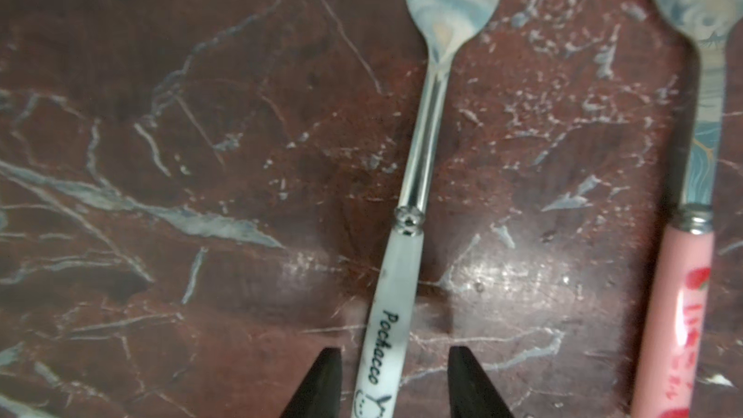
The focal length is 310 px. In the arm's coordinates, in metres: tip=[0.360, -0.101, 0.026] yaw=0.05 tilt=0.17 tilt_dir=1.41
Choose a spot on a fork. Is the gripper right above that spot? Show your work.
Fork: pixel (424, 147)
Going straight down, the gripper lands at: (393, 358)
Gap right in the image: about 0.009 m
Gap up in the image: about 0.060 m
Image right, in the arm's axes = (cos(yaw), sin(yaw)) = (cos(0.05), sin(0.05)) = (0.999, 0.050)
Image up, in the arm's axes = (-sin(yaw), cos(yaw)) = (-0.050, 0.999)
Move = gap right * image right + gap up * image up = 0.009 * (0.999, 0.050) + 0.060 * (-0.050, 0.999) = (0.006, 0.060) m
Target = tip + move = (0.360, -0.101) + (0.006, 0.060) = (0.366, -0.041) m
Length of the move = sqrt(0.006^2 + 0.060^2) = 0.060 m
Lined up (within 0.02 m)? 0.060 >= 0.02, so no
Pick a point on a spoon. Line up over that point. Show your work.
Spoon: pixel (672, 339)
Going straight down, the gripper lands at: (393, 358)
Gap right in the image: about 0.083 m
Gap up in the image: about 0.007 m
Image right, in the arm's axes = (cos(yaw), sin(yaw)) = (cos(0.05), sin(0.05)) = (0.999, 0.050)
Image up, in the arm's axes = (-sin(yaw), cos(yaw)) = (-0.050, 0.999)
Move = gap right * image right + gap up * image up = 0.083 * (0.999, 0.050) + 0.007 * (-0.050, 0.999) = (0.083, 0.011) m
Target = tip + move = (0.360, -0.101) + (0.083, 0.011) = (0.443, -0.090) m
Length of the move = sqrt(0.083^2 + 0.011^2) = 0.084 m
Lined up before moving (within 0.02 m)? 0.084 >= 0.02, so no
